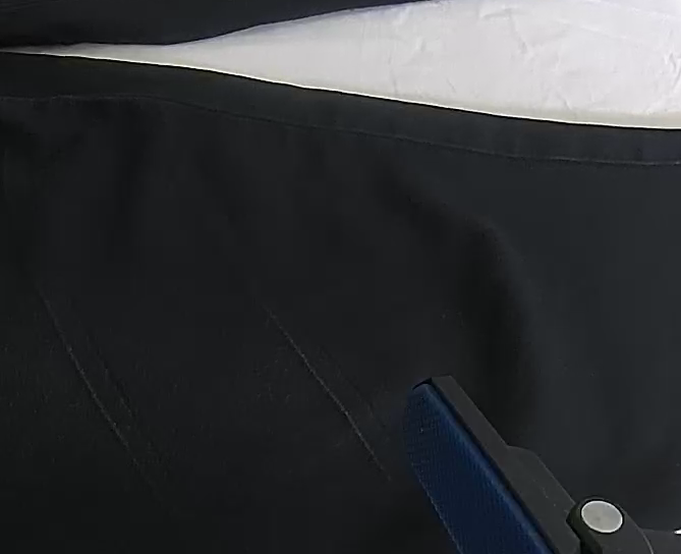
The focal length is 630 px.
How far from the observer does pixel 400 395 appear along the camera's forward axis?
0.24 m

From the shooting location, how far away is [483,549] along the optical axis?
0.322ft

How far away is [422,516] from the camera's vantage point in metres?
0.22

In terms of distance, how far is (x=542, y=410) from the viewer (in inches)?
9.66

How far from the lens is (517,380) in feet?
0.82

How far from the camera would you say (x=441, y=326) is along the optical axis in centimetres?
25.3

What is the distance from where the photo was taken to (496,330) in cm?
25.8

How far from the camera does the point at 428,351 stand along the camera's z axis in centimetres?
24.8
